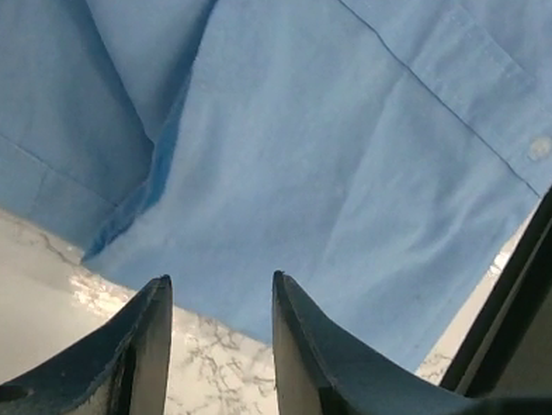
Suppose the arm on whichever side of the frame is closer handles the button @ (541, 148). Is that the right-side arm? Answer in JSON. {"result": "yes"}
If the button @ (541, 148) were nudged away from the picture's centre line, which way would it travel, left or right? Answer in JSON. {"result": "right"}
